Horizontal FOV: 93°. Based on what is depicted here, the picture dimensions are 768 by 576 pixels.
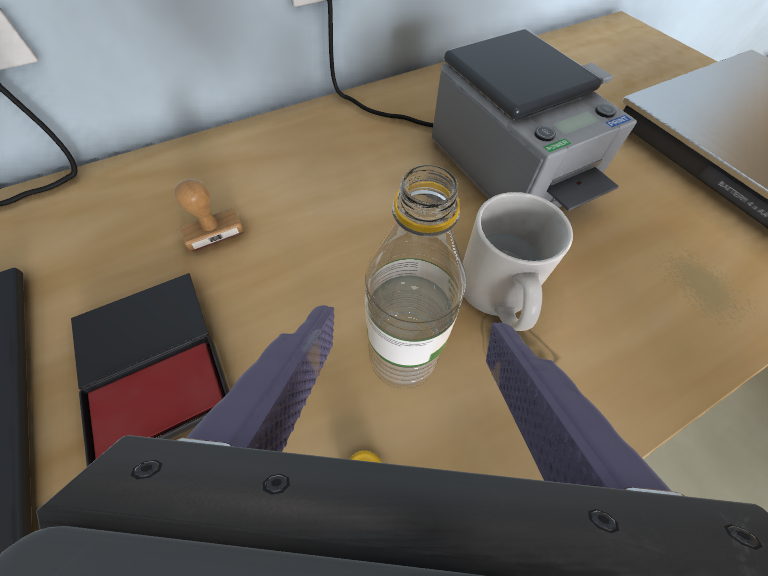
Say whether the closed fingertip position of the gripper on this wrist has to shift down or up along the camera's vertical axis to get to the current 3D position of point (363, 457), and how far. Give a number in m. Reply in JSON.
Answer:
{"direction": "down", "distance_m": 0.107}

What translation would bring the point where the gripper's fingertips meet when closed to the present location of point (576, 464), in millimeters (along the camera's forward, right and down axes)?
(-104, 39, 23)

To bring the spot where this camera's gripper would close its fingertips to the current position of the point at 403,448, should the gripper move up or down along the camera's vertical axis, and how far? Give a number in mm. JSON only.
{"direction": "down", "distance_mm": 107}

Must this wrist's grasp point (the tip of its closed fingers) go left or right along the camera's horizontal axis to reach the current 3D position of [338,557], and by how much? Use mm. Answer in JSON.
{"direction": "left", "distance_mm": 22}

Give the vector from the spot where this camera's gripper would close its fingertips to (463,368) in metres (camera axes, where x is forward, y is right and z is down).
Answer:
(0.133, 0.059, 0.049)

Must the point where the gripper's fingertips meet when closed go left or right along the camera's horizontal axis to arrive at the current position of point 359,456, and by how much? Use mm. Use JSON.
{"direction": "left", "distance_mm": 34}

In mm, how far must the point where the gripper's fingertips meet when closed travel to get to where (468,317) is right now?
176

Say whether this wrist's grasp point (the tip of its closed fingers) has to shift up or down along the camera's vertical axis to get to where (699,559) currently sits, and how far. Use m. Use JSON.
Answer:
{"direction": "down", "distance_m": 0.018}

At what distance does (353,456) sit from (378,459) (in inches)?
0.78

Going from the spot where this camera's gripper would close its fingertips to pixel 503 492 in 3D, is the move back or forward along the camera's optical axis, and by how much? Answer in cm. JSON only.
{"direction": "back", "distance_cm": 13.7}

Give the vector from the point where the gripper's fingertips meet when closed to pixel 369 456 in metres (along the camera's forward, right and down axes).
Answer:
(0.081, -0.026, 0.107)

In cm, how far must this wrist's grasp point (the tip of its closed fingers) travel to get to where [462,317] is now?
17.3

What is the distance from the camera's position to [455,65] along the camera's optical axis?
0.405 m

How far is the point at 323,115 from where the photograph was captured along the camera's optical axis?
0.540 meters

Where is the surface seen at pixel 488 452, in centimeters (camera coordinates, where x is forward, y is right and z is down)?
(30.2, 8.6, 13.6)

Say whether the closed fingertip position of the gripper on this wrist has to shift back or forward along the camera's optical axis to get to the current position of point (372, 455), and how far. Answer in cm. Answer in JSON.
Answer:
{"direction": "forward", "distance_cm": 8.2}

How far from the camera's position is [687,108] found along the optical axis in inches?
19.09

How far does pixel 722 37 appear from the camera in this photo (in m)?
1.015
